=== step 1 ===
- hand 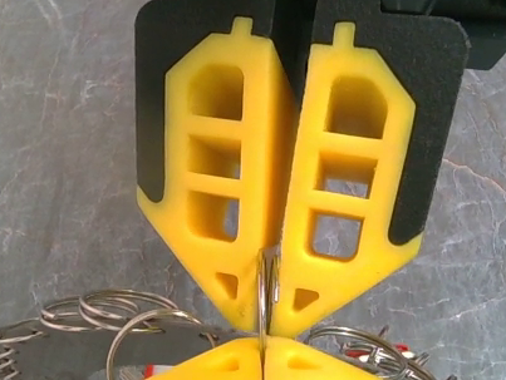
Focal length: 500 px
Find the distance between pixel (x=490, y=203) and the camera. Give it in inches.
11.1
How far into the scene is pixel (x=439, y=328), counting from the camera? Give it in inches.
9.7
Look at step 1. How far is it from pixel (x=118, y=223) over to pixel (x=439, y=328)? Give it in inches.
7.5
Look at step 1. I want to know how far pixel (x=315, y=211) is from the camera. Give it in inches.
3.6
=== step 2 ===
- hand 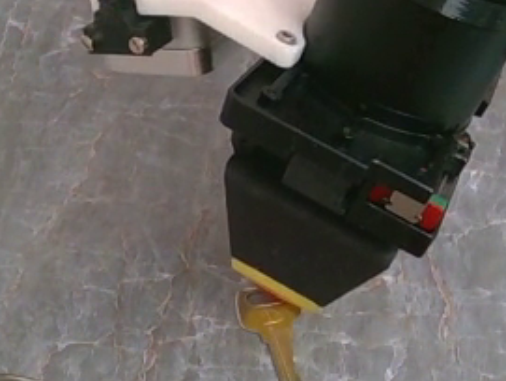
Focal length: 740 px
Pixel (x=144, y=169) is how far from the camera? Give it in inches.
12.8
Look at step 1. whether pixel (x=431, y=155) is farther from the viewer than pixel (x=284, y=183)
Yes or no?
no
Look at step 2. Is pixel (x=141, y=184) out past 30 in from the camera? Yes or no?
no
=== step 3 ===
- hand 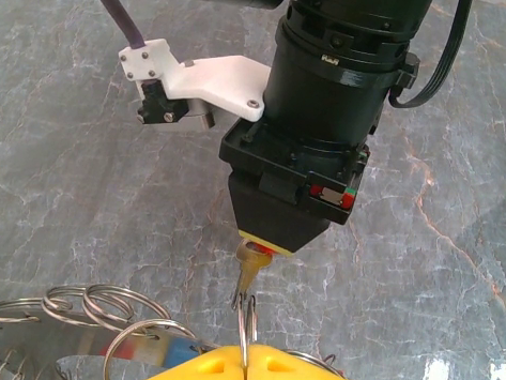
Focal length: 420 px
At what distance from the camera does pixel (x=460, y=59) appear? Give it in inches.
18.0
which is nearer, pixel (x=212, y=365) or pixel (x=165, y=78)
pixel (x=212, y=365)
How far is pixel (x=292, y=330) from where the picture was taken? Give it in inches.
10.1
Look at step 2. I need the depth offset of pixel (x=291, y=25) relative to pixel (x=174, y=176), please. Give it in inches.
-4.2
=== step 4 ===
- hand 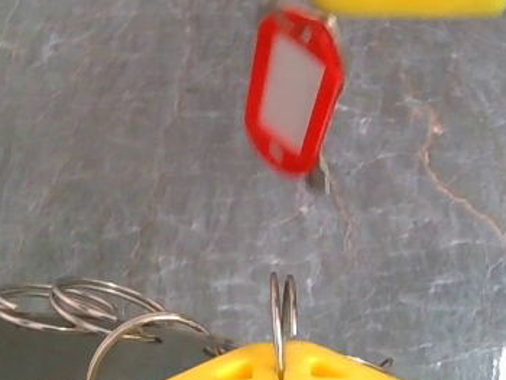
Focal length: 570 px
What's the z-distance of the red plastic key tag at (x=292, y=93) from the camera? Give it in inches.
4.6
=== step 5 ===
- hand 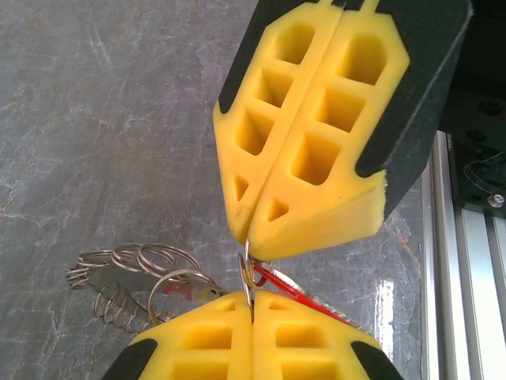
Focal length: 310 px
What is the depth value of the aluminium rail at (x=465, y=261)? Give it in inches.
11.0
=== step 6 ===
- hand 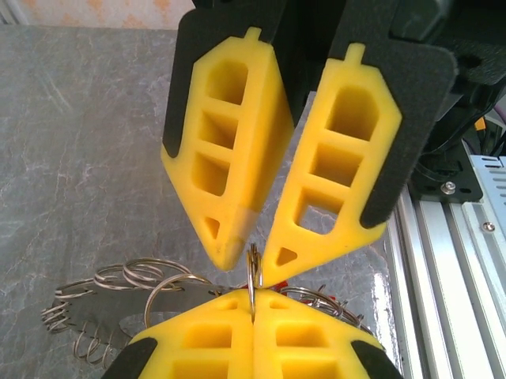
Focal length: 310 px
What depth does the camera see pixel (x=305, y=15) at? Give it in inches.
3.5
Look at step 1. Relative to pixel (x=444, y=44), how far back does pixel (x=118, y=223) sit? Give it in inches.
8.9
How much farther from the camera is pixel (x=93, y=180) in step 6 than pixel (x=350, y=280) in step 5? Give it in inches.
3.5
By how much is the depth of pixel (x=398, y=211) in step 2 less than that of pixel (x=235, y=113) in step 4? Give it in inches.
6.0
